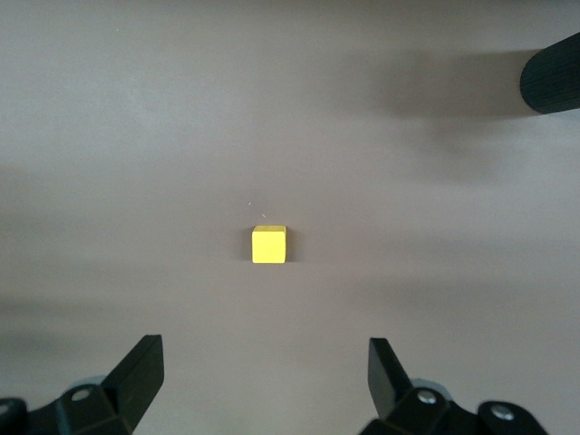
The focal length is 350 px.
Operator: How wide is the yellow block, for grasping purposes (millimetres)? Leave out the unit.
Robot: 53
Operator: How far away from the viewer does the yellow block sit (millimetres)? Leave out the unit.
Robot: 530
